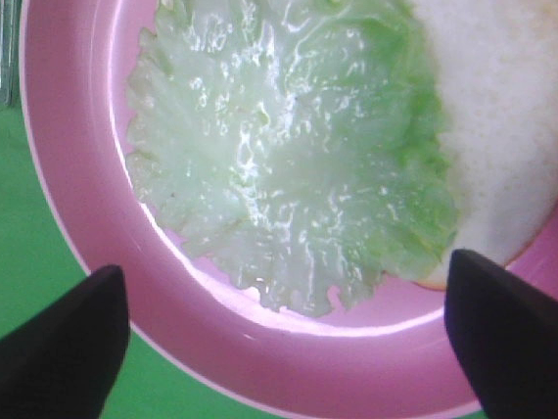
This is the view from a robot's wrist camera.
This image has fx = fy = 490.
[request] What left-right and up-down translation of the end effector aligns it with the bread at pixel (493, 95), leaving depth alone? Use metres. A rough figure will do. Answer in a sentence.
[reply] You'd go 0.06 metres to the right and 0.04 metres up.
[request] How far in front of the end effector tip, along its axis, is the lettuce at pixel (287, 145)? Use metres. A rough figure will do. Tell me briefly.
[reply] Something like 0.04 metres.
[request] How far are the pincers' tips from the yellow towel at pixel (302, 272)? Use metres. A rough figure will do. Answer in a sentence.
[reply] I can't spot any yellow towel.
